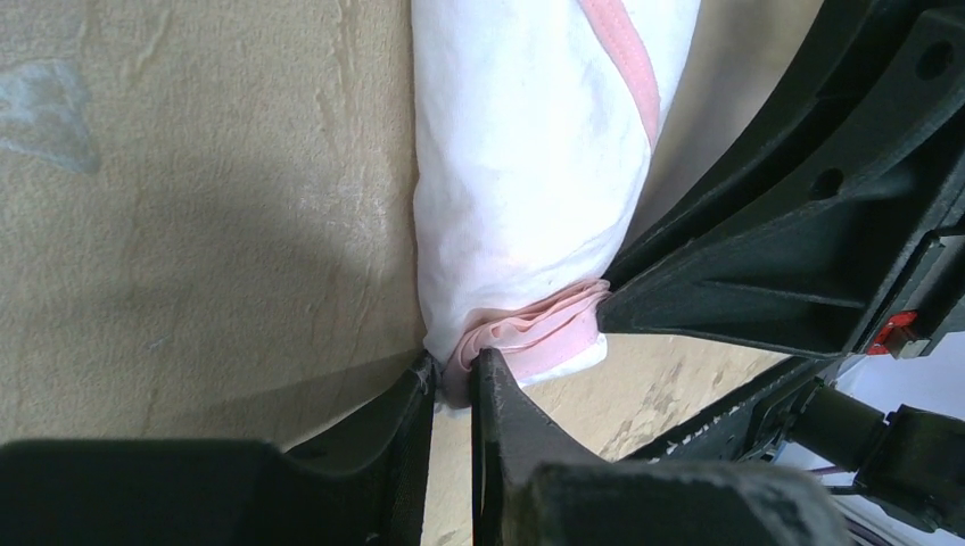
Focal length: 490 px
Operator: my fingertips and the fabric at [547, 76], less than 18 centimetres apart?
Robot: Yes.
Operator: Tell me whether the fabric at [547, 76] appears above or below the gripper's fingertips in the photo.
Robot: Above.
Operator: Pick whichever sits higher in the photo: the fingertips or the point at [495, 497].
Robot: The fingertips.
